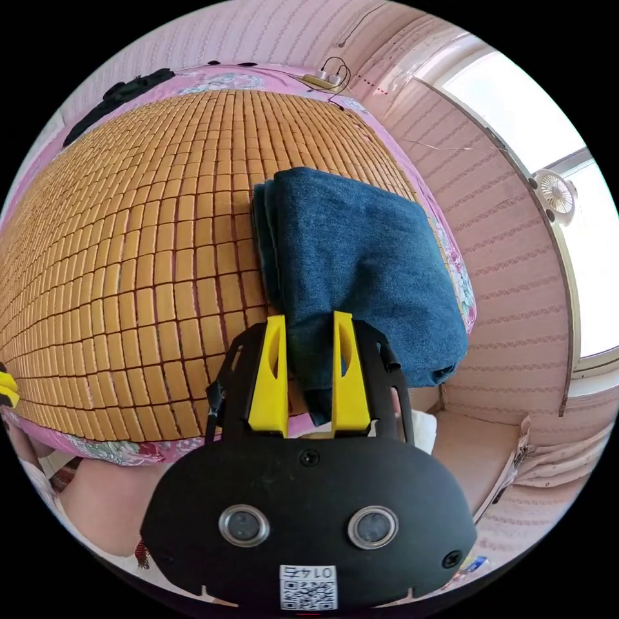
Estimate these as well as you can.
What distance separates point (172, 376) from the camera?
I'd say 14.7 cm.
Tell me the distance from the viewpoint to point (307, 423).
Somewhere near 20.3 cm.
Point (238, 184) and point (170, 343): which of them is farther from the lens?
Point (238, 184), by depth.
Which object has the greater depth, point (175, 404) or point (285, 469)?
The more distant is point (175, 404).
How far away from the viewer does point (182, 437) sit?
Estimated at 13.8 cm.
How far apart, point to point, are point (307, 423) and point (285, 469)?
Close to 18.5 cm.
